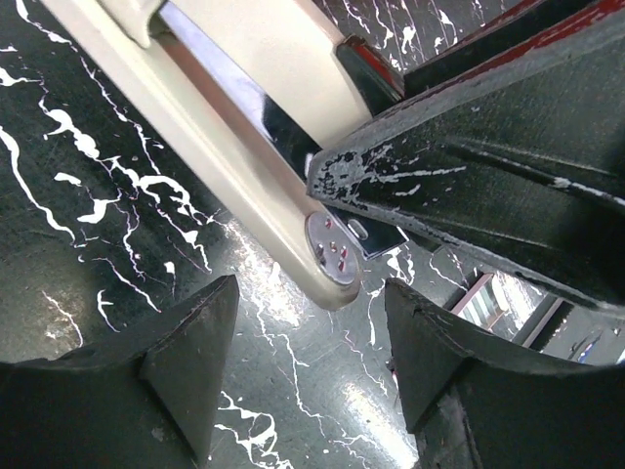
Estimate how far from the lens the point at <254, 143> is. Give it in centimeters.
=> 12.0
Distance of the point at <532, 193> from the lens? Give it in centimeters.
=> 8.5
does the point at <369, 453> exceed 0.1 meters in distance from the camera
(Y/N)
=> Y
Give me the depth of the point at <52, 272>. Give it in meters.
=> 0.191
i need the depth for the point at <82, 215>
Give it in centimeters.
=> 19.5
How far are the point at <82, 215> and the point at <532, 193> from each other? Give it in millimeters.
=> 202
